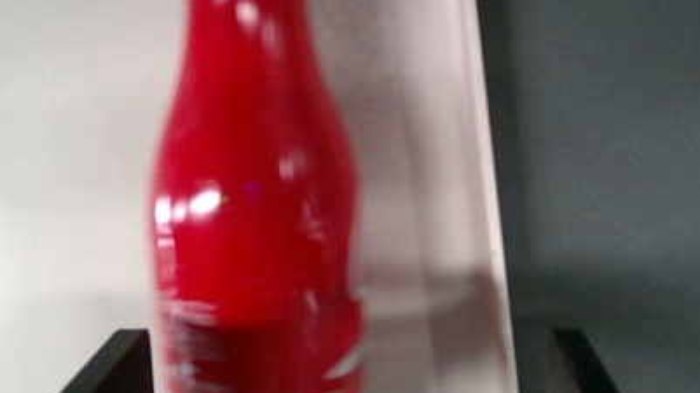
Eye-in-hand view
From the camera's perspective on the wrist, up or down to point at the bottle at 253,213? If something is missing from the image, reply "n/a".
For the jaws to point directly at the bottle at 253,213, the camera frame direction is up.
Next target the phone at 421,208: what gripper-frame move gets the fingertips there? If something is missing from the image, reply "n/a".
n/a
